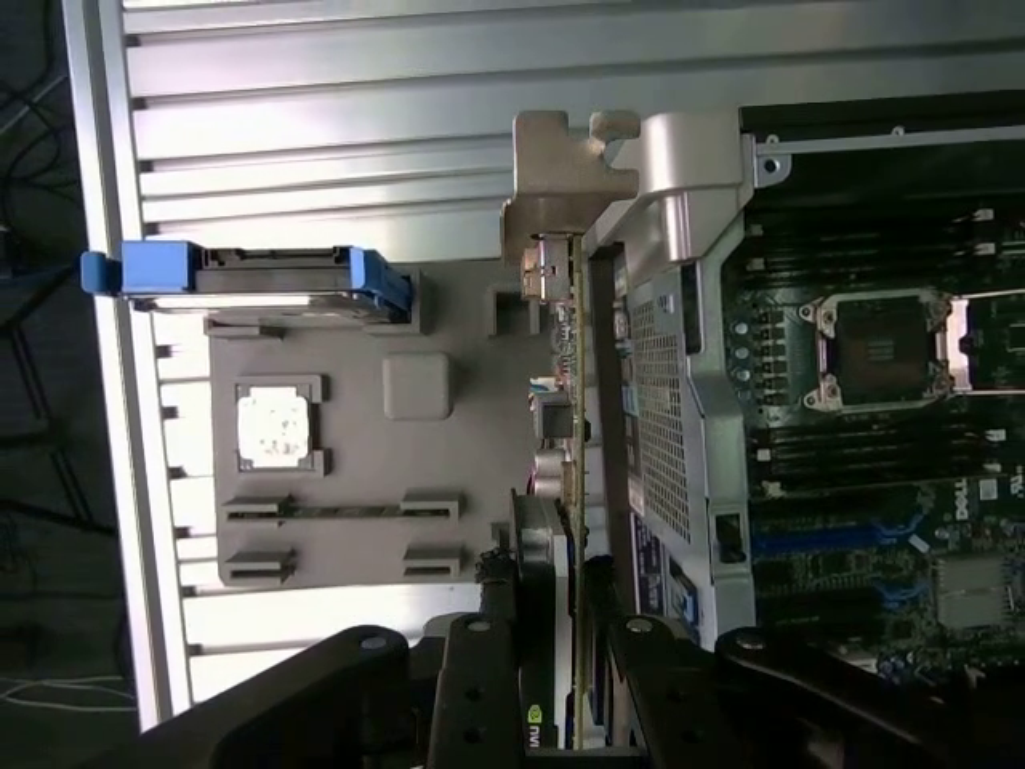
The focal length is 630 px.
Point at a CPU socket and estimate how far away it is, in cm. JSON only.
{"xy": [881, 340], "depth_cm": 39.5}
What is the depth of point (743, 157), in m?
0.243
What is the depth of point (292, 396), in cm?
39.2
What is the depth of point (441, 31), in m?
0.405
